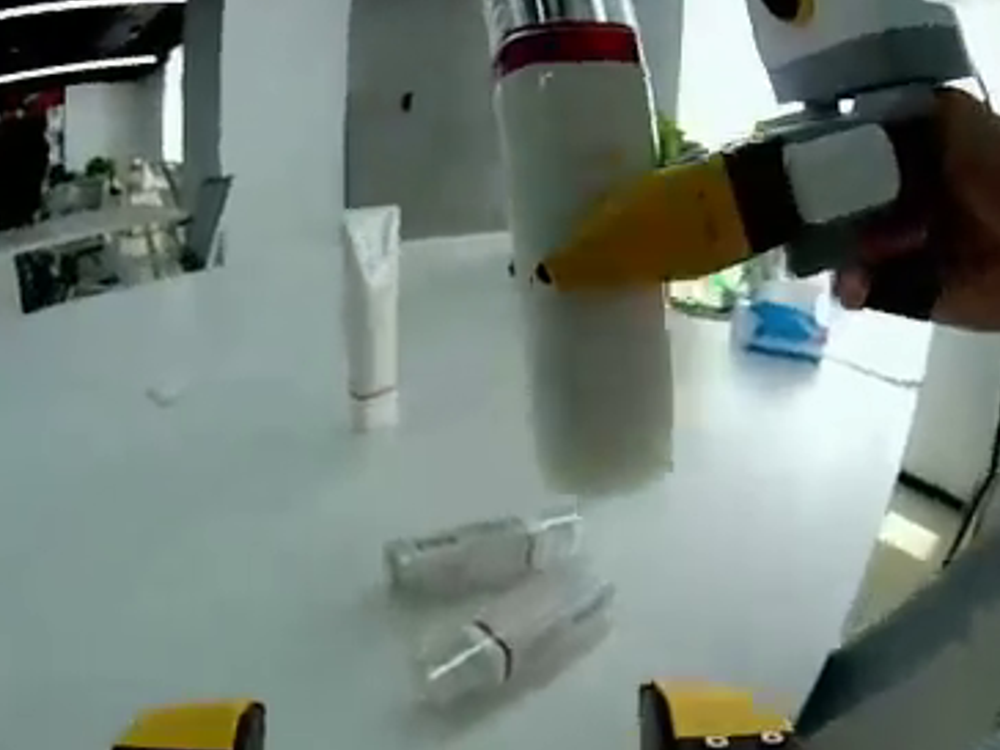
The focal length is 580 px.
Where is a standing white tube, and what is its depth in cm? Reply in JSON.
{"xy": [369, 317], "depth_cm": 45.5}
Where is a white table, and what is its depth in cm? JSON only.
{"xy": [116, 512], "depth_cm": 37.1}
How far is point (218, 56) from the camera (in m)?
2.199
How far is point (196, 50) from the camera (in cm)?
233.3
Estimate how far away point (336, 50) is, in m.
2.548
